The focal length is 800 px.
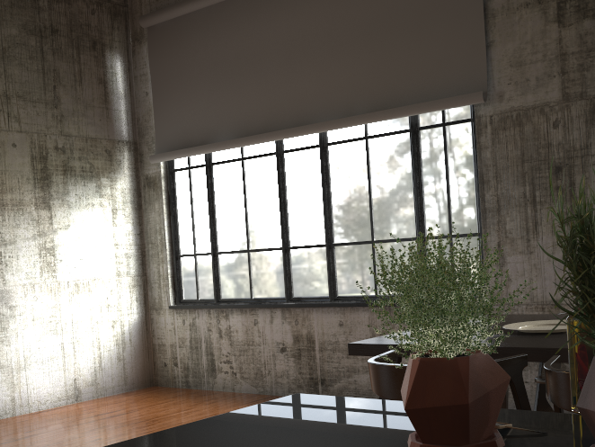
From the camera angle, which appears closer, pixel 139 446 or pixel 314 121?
pixel 139 446

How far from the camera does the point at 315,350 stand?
8.28 meters

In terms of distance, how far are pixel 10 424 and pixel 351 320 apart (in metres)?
3.58

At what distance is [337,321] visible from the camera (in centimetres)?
808

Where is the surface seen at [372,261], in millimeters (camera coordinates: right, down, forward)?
(750, 377, 7913)

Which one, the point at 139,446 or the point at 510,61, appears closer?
the point at 139,446

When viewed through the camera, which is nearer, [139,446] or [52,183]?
[139,446]

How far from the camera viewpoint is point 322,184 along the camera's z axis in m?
8.31

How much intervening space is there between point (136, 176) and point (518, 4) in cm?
522

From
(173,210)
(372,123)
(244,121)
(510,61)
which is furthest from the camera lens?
(173,210)

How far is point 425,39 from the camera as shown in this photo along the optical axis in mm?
7327

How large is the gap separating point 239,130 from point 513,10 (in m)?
3.34

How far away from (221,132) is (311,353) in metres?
2.68

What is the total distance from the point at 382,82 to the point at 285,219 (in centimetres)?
190

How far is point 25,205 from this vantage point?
8890mm

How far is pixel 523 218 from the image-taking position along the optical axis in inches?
265

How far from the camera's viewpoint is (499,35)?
22.6ft

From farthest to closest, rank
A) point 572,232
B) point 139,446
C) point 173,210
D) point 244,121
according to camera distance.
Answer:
point 173,210 → point 244,121 → point 139,446 → point 572,232

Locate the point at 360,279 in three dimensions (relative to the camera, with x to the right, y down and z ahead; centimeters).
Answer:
(64, 56, 801)

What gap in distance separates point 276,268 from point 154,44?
10.4 ft

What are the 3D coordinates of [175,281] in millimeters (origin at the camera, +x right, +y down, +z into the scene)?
(-1478, 704, 9794)

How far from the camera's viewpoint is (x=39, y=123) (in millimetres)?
9102

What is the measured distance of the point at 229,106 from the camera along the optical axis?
9.00 meters
